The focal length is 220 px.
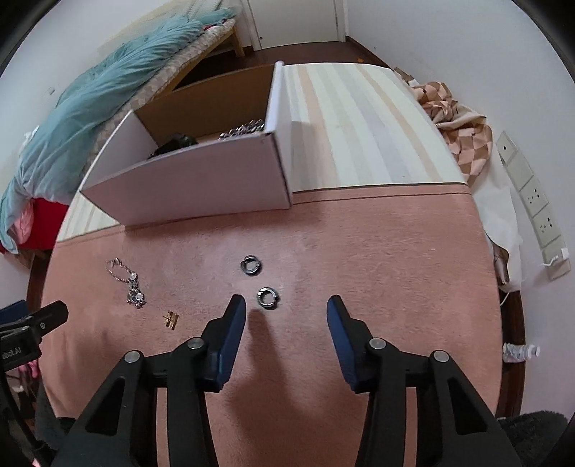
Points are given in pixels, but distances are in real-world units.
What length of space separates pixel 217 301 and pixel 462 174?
24.0 cm

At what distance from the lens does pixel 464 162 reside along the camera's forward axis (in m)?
0.42

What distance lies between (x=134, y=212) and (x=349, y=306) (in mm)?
190

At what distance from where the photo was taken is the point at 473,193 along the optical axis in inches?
17.33

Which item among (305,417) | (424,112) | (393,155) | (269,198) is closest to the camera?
(305,417)

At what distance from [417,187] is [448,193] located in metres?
0.03

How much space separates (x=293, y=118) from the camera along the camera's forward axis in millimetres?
213

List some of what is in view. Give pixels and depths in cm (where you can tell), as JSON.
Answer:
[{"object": "small gold earring", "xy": [171, 320], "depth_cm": 14.0}, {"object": "silver chain", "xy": [243, 129]}, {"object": "white cardboard box", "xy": [201, 183], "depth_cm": 13.5}, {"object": "silver necklace", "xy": [128, 279]}]

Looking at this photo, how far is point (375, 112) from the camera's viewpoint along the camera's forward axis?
0.664 feet

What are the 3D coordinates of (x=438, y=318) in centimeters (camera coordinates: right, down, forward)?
(9.9, 4.8, 11.3)

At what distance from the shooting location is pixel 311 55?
1.31 metres

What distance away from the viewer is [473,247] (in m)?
0.13

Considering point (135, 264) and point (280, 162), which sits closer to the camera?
point (280, 162)

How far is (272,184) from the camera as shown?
0.14m

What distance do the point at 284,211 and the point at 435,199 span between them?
4.87 inches

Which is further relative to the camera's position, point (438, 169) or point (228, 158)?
point (438, 169)

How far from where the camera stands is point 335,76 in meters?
0.25

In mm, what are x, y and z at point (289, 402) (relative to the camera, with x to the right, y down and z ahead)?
(2, 94, 108)
